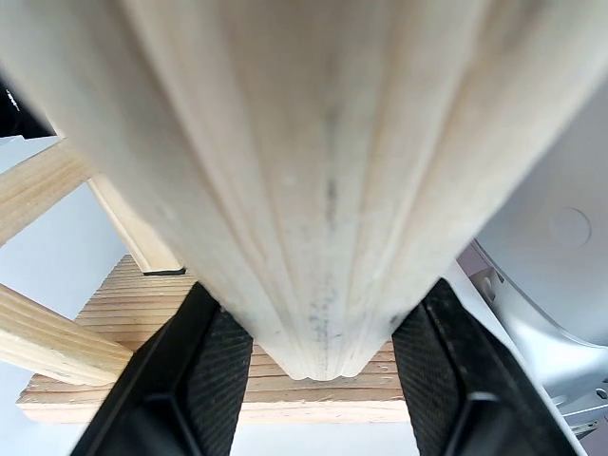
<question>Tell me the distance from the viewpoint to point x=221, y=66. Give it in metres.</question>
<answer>0.031 m.</answer>
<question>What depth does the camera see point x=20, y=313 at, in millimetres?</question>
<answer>118 mm.</answer>
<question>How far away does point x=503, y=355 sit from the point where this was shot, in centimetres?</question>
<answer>5.7 cm.</answer>
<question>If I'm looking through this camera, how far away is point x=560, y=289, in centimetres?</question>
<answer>16.4 cm.</answer>
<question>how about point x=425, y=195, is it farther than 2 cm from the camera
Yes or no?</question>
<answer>Yes.</answer>
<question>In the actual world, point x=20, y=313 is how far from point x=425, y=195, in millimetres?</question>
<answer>161 mm.</answer>
